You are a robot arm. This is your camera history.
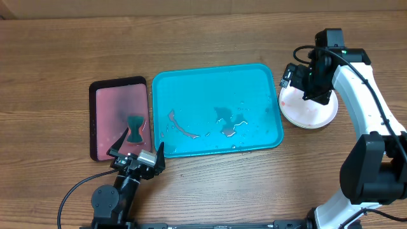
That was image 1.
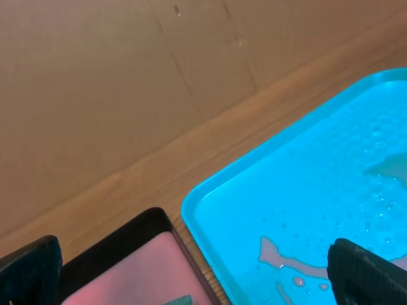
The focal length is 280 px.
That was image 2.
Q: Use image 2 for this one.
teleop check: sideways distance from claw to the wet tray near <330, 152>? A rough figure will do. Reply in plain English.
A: Around 18 cm right.
